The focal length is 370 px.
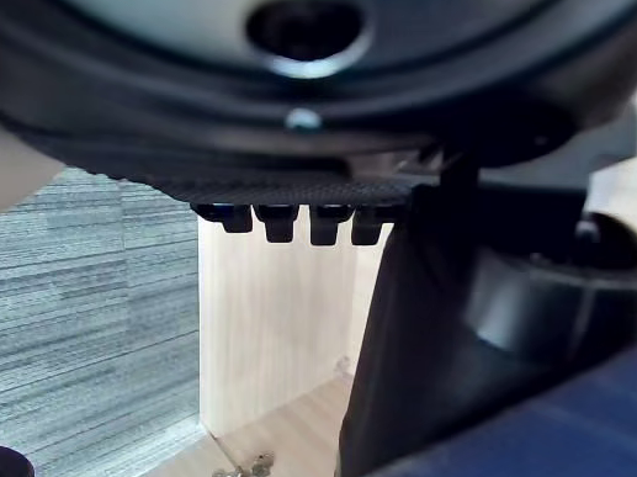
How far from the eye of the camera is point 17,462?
0.283 metres

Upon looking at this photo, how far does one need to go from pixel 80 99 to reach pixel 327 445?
757 mm

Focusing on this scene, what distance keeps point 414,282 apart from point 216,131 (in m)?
0.035

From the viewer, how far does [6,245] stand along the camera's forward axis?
46.5 cm

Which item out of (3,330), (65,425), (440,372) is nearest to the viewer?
(440,372)

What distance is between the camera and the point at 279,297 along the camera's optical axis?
0.706 meters

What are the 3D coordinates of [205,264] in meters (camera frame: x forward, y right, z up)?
(0.648, -0.201, -0.047)

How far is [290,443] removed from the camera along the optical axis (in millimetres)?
686

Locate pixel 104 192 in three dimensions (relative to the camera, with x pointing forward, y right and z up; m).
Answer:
(0.530, -0.310, 0.065)

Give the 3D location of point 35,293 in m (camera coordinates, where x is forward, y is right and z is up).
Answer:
(0.499, -0.392, -0.077)

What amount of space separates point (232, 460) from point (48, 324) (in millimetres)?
388

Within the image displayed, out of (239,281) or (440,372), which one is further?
(239,281)

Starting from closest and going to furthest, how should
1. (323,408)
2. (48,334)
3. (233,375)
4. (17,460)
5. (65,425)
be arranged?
(17,460) < (48,334) < (65,425) < (233,375) < (323,408)

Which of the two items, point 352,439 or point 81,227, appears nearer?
point 352,439

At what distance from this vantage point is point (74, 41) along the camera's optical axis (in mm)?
41

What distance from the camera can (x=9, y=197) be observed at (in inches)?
3.19

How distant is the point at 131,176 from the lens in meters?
0.060

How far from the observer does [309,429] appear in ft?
2.344

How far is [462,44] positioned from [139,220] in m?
0.607

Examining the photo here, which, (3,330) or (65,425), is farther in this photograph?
(65,425)

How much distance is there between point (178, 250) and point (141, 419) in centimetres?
31.9

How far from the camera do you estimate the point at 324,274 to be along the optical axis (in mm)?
765

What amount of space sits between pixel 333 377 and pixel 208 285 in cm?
39.8
